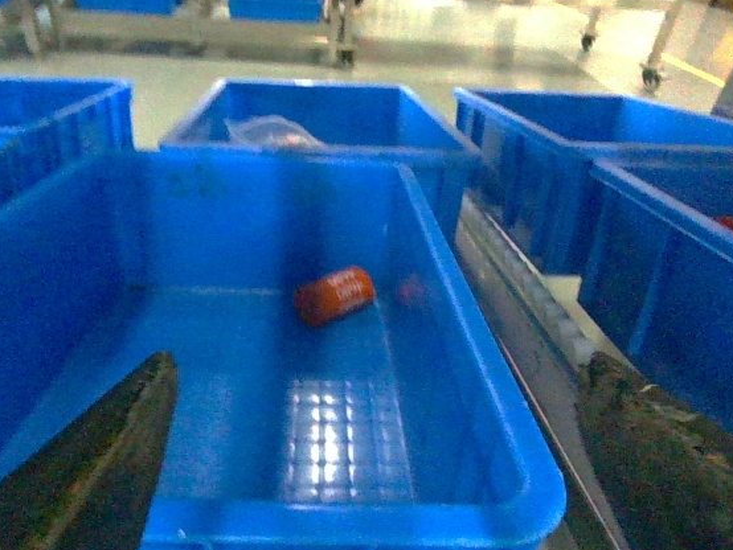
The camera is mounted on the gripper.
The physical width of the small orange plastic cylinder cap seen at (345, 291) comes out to 0.043 m.
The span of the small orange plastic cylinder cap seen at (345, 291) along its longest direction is 0.085 m.
